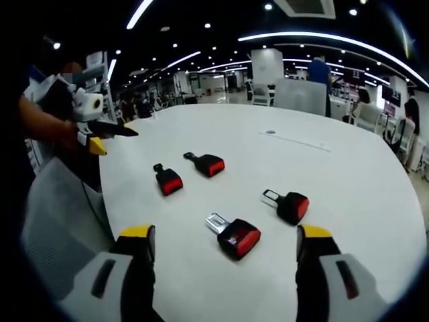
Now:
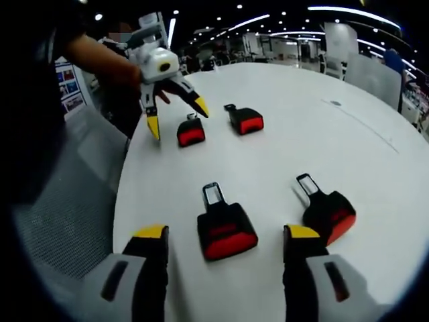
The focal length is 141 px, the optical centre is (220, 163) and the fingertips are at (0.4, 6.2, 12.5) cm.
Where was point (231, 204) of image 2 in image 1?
[233, 221]
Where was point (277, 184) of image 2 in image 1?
[249, 201]
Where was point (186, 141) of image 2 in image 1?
[169, 190]
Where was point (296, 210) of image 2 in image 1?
[270, 212]
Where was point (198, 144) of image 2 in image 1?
[178, 191]
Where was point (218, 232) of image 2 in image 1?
[237, 237]
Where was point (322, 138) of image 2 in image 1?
[268, 163]
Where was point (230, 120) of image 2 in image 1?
[196, 167]
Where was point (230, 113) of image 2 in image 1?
[193, 161]
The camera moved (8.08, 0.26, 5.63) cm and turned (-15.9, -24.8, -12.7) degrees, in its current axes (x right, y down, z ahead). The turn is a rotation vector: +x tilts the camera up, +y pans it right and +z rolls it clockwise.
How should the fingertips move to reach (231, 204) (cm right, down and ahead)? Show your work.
In image 1: (233, 221)
Lens distortion: small
Without the rotation = (233, 221) rotated by (15.9, 24.8, 12.7) degrees = (287, 191)
Disparity in x = 287 − 231 = 56 px
Pixels from centre = 287 − 220 = 67 px
Depth = (focal length × move right − pixels from centre × move ahead) / disparity = (141 × 8.08 − 67 × 5.63) / 56 = (1139.28 − 377.21) / 56 = 762.07 / 56 = 13.6 cm
Right of the camera ≈ 1.1 cm
Down from the camera ≈ 4.1 cm
Offset = (right, down, depth) − fingertips = (1.1, 4.1, 13.6) − (0.4, 6.2, 12.5) = (0.7, -2.1, 1.1) cm
Between the fingers? no
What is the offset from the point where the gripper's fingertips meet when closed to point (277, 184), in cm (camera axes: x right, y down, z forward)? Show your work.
In image 1: (249, 201)
Lens distortion: small
Without the rotation = (249, 201) rotated by (15.9, 24.8, 12.7) degrees = (314, 178)
Disparity in x = 314 − 277 = 37 px
Pixels from centre = 314 − 220 = 94 px
Depth = (focal length × move right − pixels from centre × move ahead) / disparity = (141 × 8.08 − 94 × 5.63) / 37 = (1139.28 − 529.22) / 37 = 610.06 / 37 = 16.5 cm
Right of the camera ≈ 7.1 cm
Down from the camera ≈ 2.5 cm
Offset = (right, down, depth) − fingertips = (7.1, 2.5, 16.5) − (0.4, 6.2, 12.5) = (6.7, -3.7, 4.0) cm
Between the fingers? no
